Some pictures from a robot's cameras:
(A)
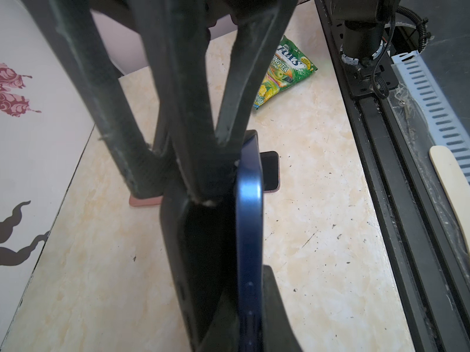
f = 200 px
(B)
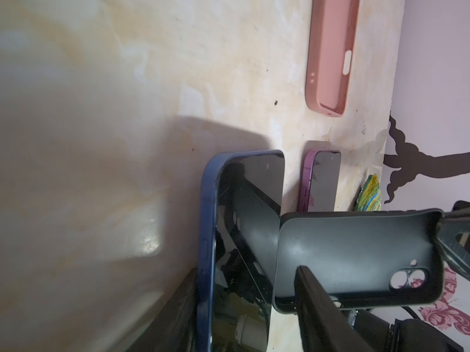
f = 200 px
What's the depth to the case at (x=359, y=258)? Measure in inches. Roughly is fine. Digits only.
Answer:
6
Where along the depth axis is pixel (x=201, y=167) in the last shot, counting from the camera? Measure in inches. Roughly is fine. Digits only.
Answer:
4
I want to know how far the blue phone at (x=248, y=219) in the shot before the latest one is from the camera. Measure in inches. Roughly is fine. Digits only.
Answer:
2
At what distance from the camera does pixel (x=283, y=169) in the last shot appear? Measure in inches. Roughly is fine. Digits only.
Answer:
5
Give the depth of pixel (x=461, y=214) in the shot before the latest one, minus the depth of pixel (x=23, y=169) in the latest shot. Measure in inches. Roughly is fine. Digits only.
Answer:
6
